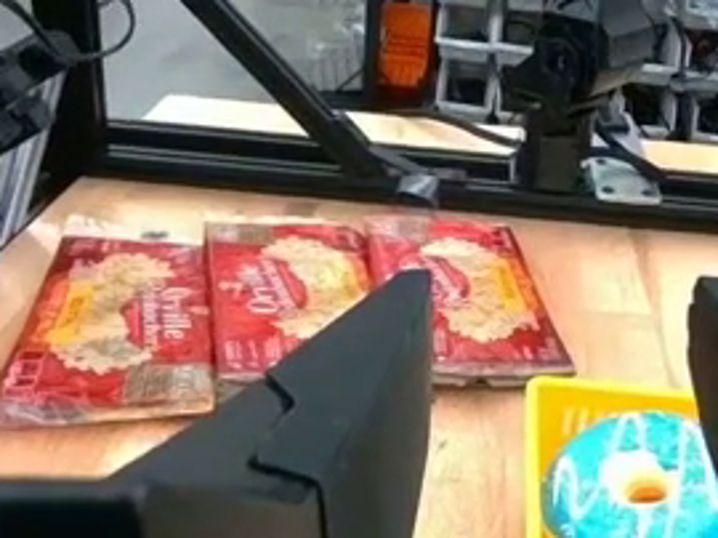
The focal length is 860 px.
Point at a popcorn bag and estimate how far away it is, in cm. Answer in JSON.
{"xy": [113, 347], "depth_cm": 43.9}
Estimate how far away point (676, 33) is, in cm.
218.2
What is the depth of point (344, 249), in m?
0.55
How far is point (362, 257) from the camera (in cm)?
54.8
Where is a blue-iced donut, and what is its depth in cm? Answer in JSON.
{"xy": [634, 499], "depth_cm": 32.4}
